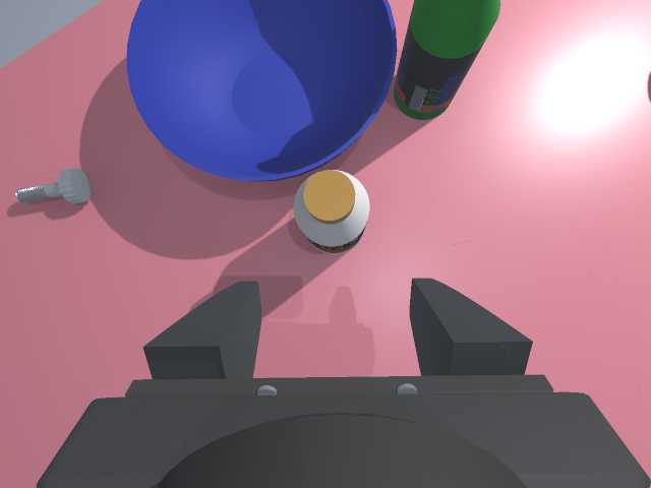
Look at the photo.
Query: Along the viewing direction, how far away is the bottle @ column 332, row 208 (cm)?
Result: Its depth is about 23.2 centimetres.
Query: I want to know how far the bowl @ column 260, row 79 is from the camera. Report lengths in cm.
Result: The depth is 35.5 centimetres.
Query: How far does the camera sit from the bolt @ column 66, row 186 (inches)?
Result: Estimated at 12.9 inches.
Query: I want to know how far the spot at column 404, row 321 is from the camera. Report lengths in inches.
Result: I'd say 13.0 inches.
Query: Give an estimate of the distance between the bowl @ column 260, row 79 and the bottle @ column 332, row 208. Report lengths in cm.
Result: About 18.5 centimetres.
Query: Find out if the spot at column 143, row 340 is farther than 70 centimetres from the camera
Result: No.
